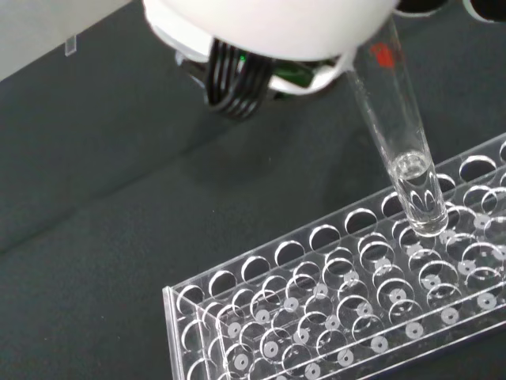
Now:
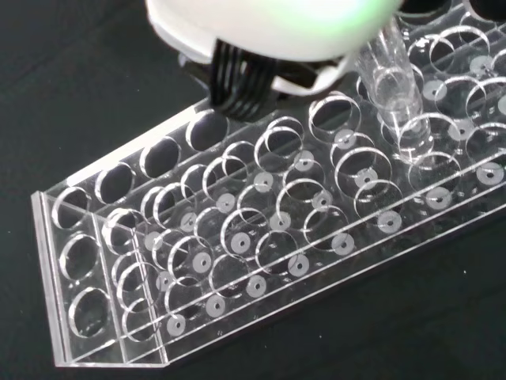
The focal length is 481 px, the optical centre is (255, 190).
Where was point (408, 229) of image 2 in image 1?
[427, 337]
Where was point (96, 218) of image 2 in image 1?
[198, 309]
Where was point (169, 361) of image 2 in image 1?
out of view
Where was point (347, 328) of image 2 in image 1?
out of view
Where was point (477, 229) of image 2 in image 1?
[477, 341]
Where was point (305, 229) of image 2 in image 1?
[351, 330]
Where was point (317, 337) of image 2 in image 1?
out of view
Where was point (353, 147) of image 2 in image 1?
[388, 273]
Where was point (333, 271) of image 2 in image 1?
[371, 363]
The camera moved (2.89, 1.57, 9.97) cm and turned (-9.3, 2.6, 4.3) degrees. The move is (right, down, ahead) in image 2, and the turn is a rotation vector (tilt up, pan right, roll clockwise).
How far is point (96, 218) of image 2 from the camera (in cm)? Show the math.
In image 1: (198, 309)
Lens distortion: small
With the camera's turn undone = (198, 309) rotated by (9.3, -2.6, -4.3) degrees = (184, 234)
Disparity in x = 184 - 96 = 88 px
Pixels from centre = 184 - 255 = -71 px
Depth = (focal length * move right - pixels from centre * move ahead) / disparity = (481 * 2.89 - (-71) * 9.97) / 88 = (1390.09 - (-707.87)) / 88 = 2097.96 / 88 = 23.8 cm
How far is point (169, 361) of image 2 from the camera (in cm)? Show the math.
In image 1: out of view, so can't triangulate
Depth ≈ 24.3 cm
